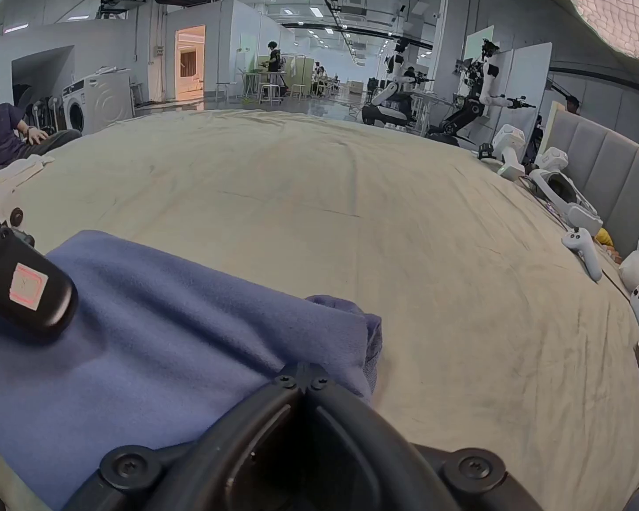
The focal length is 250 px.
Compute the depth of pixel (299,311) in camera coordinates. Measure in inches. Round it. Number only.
5
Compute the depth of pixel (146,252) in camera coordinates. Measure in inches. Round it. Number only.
5
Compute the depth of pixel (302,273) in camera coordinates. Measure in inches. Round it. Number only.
8
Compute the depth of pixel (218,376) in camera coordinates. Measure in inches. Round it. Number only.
4
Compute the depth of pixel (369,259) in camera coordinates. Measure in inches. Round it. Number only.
9
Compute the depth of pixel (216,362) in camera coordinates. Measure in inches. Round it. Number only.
4
